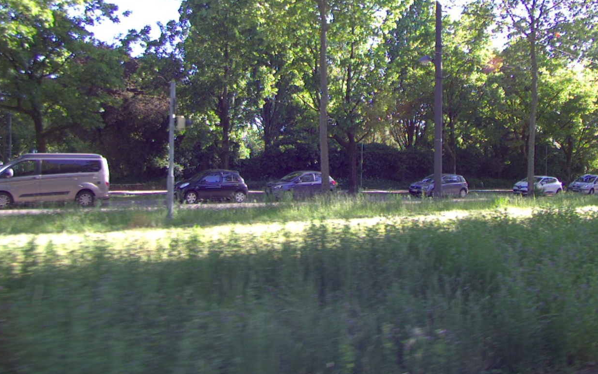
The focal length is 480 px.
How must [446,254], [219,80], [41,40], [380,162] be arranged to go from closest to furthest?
[446,254] → [41,40] → [219,80] → [380,162]

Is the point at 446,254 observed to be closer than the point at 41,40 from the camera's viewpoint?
Yes

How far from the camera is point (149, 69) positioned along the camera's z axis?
89.0ft

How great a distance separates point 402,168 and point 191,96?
2423 cm

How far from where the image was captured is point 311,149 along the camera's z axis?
3689 centimetres

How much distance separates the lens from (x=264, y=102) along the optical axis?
38.1 meters

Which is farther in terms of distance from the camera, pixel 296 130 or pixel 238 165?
pixel 296 130

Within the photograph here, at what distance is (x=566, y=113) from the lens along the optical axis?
38.3 meters

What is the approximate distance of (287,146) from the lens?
35658 mm

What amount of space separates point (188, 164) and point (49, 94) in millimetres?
11142

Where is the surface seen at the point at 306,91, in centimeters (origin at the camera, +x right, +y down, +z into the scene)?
(49, -635, 3295)

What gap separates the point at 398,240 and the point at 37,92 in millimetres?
20913

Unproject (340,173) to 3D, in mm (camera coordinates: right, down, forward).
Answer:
(3449, -1075, 39904)

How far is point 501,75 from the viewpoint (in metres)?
36.2

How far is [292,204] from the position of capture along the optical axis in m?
14.4

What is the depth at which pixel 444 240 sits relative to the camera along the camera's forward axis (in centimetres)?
530

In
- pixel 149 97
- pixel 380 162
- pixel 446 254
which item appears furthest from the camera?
pixel 380 162

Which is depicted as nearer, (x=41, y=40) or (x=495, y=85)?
(x=41, y=40)

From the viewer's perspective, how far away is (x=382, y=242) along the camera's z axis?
5.02m

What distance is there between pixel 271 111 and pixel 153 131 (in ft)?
32.5

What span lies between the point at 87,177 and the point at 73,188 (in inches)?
27.8

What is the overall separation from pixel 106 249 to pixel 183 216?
480cm

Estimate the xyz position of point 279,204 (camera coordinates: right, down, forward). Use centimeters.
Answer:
(-56, 47, 1405)
